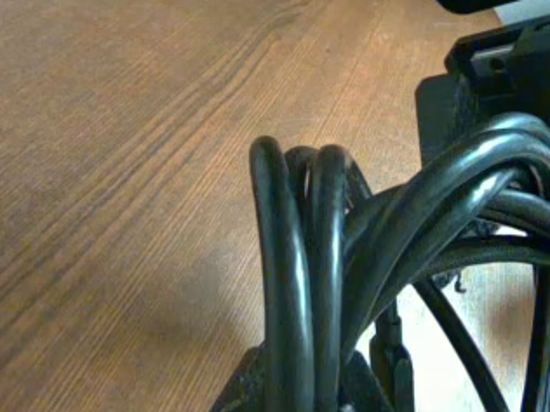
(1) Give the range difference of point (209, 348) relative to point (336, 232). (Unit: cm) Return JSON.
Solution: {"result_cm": 20.7}
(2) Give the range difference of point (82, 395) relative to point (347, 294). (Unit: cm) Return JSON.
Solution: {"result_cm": 16.8}
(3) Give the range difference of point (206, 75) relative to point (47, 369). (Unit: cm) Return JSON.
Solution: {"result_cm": 17.6}
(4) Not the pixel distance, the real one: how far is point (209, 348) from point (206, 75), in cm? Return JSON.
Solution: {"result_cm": 22.2}
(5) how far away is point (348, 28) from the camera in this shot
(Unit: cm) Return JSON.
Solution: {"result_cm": 58.2}
